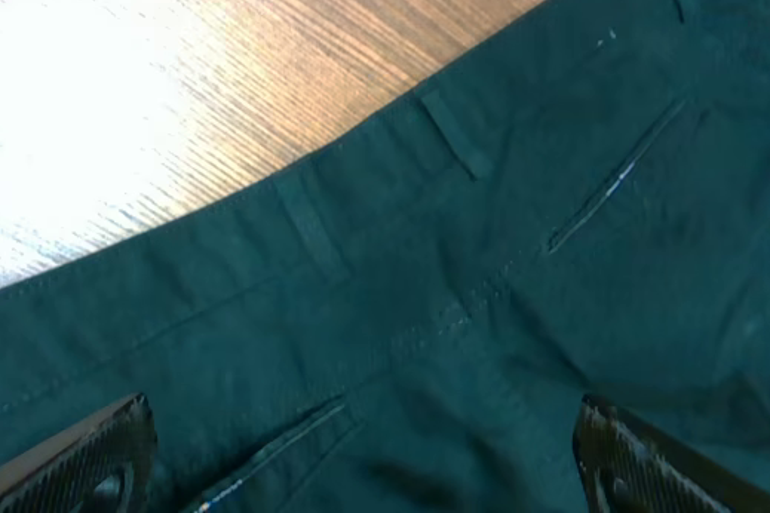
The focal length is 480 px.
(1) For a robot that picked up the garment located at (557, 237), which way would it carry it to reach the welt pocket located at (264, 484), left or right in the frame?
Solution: left
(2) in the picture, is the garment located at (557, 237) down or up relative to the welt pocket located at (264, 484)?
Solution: up
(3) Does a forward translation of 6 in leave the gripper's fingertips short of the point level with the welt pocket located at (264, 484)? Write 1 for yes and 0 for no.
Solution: 0
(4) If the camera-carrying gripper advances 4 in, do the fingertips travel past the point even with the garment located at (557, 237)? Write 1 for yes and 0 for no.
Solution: 0
